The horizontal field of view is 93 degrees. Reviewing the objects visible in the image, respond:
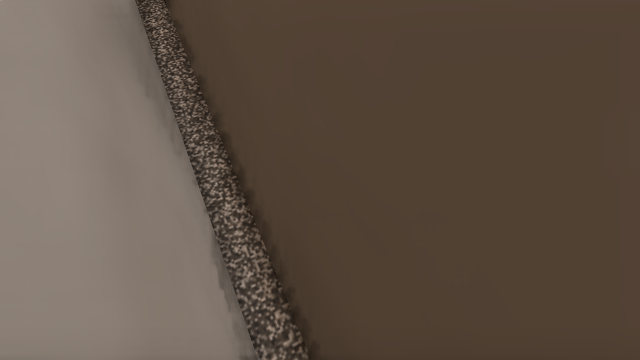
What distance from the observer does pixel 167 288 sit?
217 mm

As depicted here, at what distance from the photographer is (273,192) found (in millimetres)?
278

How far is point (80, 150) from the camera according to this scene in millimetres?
160

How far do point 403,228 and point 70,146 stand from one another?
165 mm

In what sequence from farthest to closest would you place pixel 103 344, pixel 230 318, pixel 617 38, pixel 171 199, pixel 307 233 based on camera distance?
pixel 230 318 → pixel 171 199 → pixel 307 233 → pixel 103 344 → pixel 617 38

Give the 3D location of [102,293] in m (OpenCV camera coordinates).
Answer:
(-0.092, 0.048, 0.128)

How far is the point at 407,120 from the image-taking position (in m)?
0.06

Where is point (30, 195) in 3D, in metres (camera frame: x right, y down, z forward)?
(-0.101, 0.005, 0.106)

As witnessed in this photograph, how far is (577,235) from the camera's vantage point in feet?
0.13

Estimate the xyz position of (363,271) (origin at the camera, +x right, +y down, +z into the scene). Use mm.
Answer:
(18, 37, 122)

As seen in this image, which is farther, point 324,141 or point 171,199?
point 171,199

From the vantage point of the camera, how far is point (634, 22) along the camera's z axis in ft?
0.09

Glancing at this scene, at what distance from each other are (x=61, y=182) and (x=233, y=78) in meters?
0.16

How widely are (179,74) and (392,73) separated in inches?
43.26

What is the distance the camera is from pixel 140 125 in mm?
344

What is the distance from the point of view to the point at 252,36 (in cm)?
15.1

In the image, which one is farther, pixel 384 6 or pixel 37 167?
pixel 37 167

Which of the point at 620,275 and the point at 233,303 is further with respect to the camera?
the point at 233,303

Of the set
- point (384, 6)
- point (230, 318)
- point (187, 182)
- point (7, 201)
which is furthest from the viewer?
point (187, 182)

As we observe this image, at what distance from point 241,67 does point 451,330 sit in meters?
0.19

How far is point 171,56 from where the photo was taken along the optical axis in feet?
3.39

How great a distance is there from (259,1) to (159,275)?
186mm
